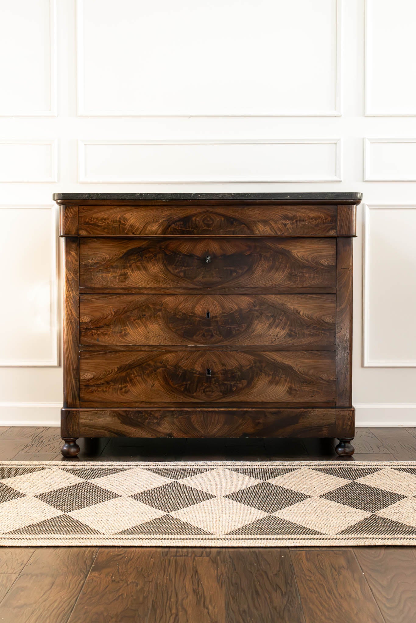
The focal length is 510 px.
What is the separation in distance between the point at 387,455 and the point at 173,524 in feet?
3.00

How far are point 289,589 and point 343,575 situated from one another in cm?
13

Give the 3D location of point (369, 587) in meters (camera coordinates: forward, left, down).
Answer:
(1.01, -0.32, 0.55)

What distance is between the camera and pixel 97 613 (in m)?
0.93

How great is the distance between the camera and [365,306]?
2.19m

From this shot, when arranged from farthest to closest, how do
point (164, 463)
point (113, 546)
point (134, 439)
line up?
point (134, 439)
point (164, 463)
point (113, 546)

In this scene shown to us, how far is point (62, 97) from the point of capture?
7.11ft

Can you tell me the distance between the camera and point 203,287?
1.72 meters

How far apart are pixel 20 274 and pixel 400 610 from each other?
1.86m

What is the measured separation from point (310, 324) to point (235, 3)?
1.41 meters

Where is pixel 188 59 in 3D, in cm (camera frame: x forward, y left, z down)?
(213, 8, -106)

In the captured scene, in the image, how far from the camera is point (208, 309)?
1.72 m

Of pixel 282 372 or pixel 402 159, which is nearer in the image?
pixel 282 372

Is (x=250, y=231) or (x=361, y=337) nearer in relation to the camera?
(x=250, y=231)

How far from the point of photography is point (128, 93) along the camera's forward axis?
2.15 m

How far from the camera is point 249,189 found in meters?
2.17

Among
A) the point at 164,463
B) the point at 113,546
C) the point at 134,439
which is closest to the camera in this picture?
the point at 113,546

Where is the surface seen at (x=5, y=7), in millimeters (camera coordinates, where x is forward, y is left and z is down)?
(2141, 856, -1285)

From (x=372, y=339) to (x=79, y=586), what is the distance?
1.59m

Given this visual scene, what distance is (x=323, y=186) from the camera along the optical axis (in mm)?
2164

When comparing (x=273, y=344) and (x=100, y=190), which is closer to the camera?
(x=273, y=344)

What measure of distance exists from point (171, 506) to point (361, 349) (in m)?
1.20

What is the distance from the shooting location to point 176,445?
6.38 ft
